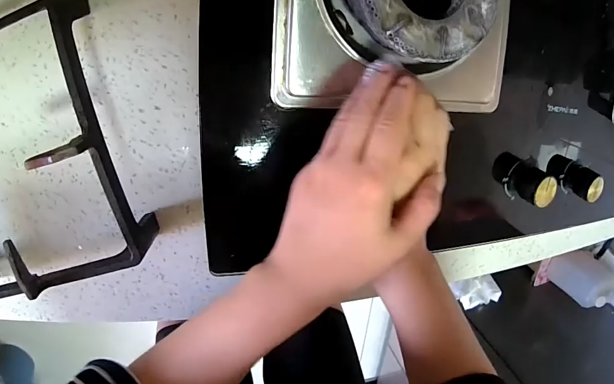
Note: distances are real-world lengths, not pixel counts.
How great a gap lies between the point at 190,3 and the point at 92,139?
0.394 feet

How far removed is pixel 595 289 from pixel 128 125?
146.3cm

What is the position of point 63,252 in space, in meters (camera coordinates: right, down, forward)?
(-0.223, 0.057, 0.302)

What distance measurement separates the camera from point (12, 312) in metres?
0.310

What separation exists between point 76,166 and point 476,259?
1.413 ft

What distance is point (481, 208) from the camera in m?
1.531

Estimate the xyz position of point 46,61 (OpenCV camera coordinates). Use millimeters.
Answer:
(-204, -100, 240)

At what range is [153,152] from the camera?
291mm

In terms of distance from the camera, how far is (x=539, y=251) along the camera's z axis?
457 millimetres

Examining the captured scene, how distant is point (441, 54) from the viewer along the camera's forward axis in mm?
257

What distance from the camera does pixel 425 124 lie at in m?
0.255

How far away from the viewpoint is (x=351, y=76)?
0.967ft

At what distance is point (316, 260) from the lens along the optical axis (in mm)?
239

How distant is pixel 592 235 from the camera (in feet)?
1.510

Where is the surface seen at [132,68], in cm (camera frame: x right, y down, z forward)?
(-13.1, -9.2, 26.0)
